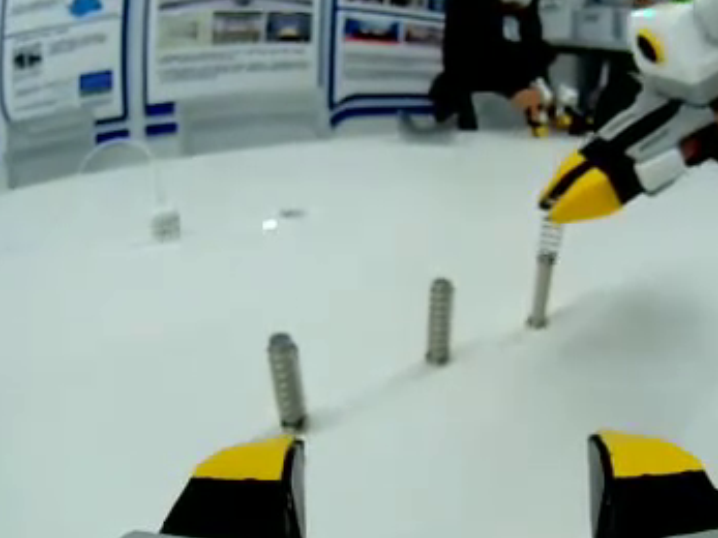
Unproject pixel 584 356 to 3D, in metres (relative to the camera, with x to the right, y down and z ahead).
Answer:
(0.153, 0.064, 0.271)

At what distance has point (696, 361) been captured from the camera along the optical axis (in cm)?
24.6

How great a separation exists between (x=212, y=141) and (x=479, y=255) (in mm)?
860

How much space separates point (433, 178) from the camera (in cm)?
74.8

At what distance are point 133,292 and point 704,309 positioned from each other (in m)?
0.525

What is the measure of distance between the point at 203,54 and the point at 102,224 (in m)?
1.691

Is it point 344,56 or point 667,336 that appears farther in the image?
point 344,56

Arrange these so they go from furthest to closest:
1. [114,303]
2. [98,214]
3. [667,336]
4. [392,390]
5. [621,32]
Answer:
[621,32] → [98,214] → [114,303] → [667,336] → [392,390]

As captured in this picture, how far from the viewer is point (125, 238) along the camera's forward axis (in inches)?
19.44

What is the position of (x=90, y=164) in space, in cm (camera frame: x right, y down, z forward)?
(-126.1, -43.7, 171.1)

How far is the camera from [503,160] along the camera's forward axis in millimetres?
936

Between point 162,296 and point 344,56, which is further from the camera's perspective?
point 344,56

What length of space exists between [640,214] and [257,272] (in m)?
0.555

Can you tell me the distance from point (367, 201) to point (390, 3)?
2162 millimetres

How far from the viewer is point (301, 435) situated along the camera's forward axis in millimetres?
226

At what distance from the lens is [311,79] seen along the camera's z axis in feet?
7.248

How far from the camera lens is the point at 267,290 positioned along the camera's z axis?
1.236 feet

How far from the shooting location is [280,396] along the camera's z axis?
217 mm

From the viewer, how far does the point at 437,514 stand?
17.5cm

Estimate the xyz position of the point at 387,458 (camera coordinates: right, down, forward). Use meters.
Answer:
(0.012, 0.097, 0.210)

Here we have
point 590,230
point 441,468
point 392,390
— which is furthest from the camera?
point 590,230

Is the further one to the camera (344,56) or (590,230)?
(344,56)

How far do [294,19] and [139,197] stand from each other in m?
1.784
